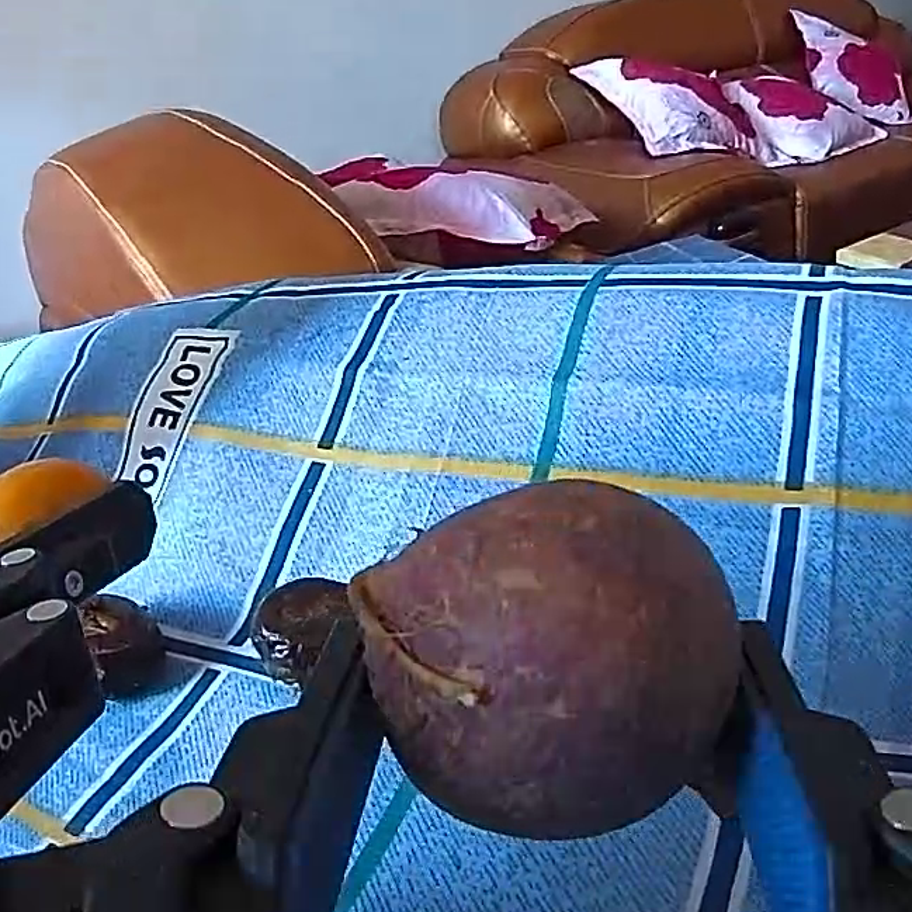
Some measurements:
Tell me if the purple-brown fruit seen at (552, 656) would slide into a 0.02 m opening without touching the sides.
No.

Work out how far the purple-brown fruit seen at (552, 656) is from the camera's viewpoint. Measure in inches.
About 3.5 in.

